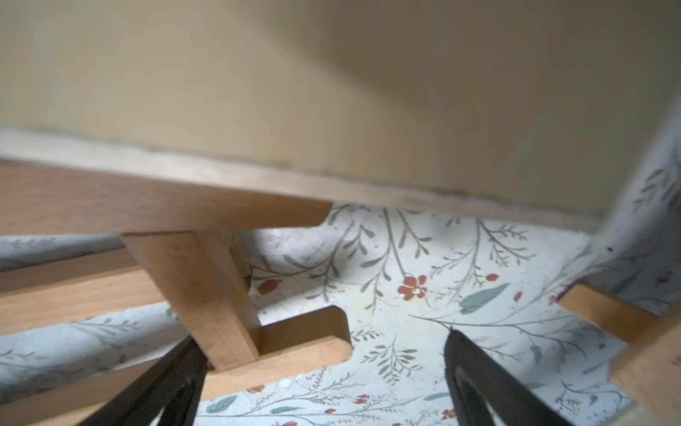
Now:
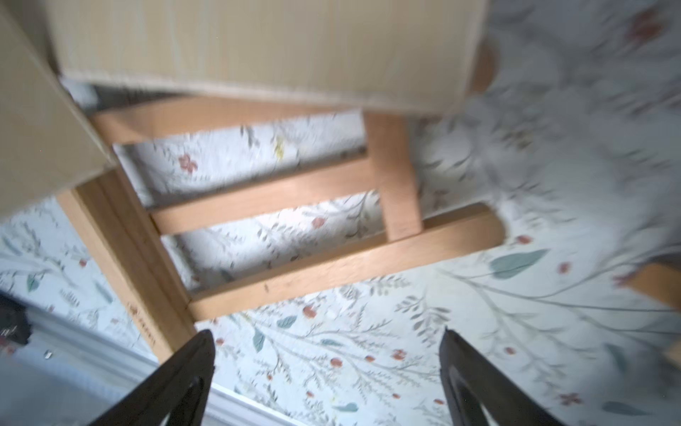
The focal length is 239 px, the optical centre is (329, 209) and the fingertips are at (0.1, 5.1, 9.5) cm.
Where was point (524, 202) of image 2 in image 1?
[499, 244]
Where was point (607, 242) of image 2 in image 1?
[553, 271]
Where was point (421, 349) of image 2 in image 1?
[385, 388]
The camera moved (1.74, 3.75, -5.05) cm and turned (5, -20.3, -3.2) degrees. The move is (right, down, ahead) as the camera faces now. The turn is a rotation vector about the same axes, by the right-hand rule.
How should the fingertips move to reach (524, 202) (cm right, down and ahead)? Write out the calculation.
In image 1: (499, 244)
Lens distortion: small
Without the rotation = (499, 244) rotated by (-5, 20.3, 3.2) degrees = (683, 304)
Shift in x = 683 - 524 = 159 px
Pixels from centre = 683 - 329 = 354 px
Depth = (focal length · move right - pixels from centre · move ahead) / shift = (239 · 1.74 - 354 · (-5.05)) / 159 = (415.86 - (-1787.7)) / 159 = 2203.56 / 159 = 13.9 cm
Right of the camera = (x - centre x) · depth / focal length = (524 - 329) · 13.9 / 239 = 11.3 cm
Down from the camera = (y - centre y) · depth / focal length = (202 - 209) · 13.9 / 239 = -0.4 cm
From the fingertips = (right, down, depth) - fingertips = (11.3, -0.4, 13.9) - (0.1, 5.1, 9.5) = (11.2, -5.5, 4.4) cm
Would the fingertips close on that exact spot? no
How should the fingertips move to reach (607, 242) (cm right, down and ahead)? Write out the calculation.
In image 1: (553, 271)
Lens distortion: small
Without the rotation = (553, 271) rotated by (-5, 20.3, 3.2) degrees = (818, 368)
Shift in x = 818 - 607 = 211 px
Pixels from centre = 818 - 329 = 489 px
Depth = (focal length · move right - pixels from centre · move ahead) / shift = (239 · 1.74 - 489 · (-5.05)) / 211 = (415.86 - (-2469.45)) / 211 = 2885.31 / 211 = 13.7 cm
Right of the camera = (x - centre x) · depth / focal length = (607 - 329) · 13.7 / 239 = 15.9 cm
Down from the camera = (y - centre y) · depth / focal length = (242 - 209) · 13.7 / 239 = 1.9 cm
From the fingertips = (right, down, depth) - fingertips = (15.9, 1.9, 13.7) - (0.1, 5.1, 9.5) = (15.8, -3.2, 4.2) cm
Would the fingertips close on that exact spot? no
